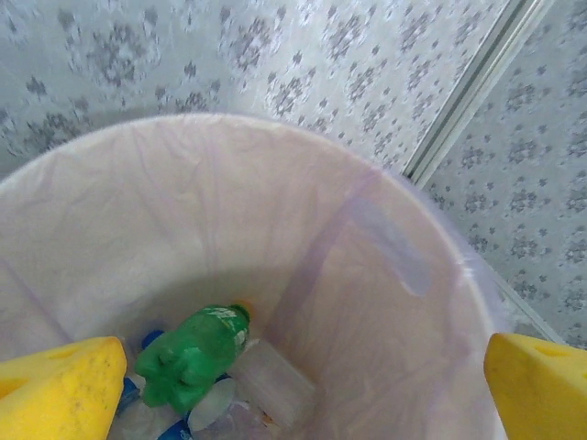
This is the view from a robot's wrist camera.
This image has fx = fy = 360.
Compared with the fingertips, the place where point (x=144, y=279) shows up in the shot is higher.
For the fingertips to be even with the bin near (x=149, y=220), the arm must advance 181mm.
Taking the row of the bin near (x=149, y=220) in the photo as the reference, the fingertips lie below it.
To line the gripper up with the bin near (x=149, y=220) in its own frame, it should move 118mm to the left and 48mm down.
